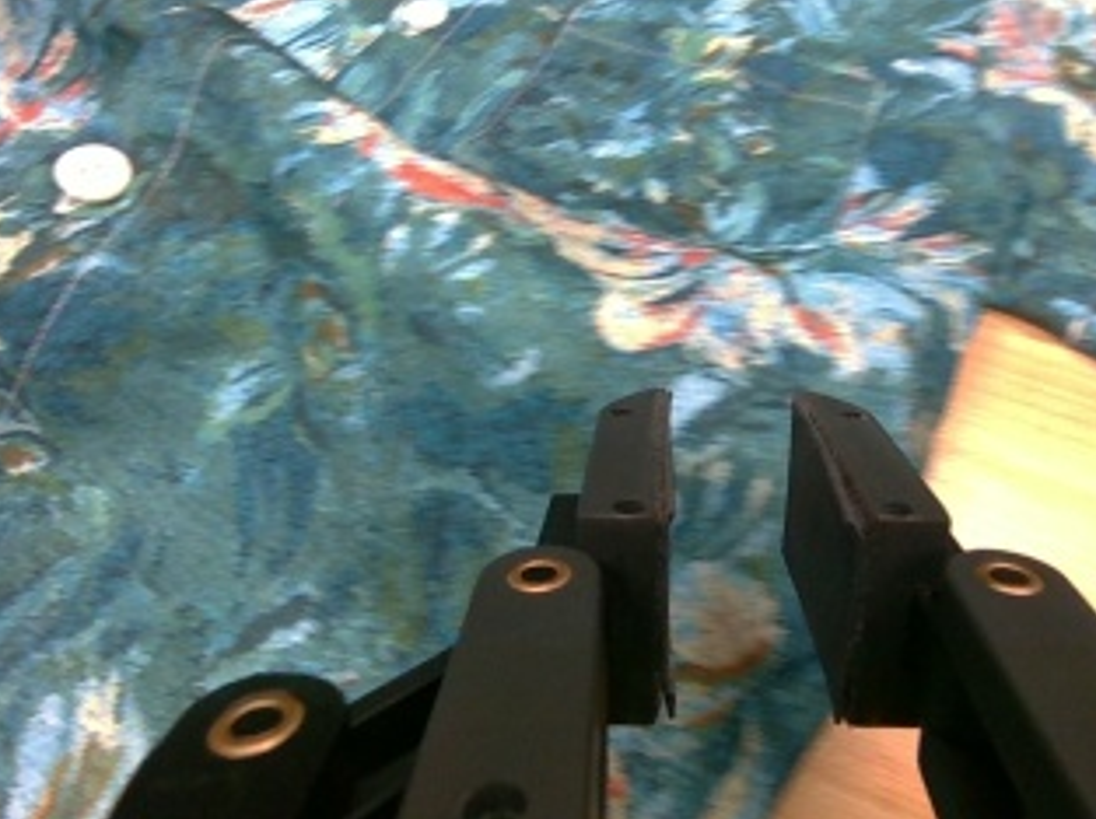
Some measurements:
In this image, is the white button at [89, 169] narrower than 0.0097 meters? No.
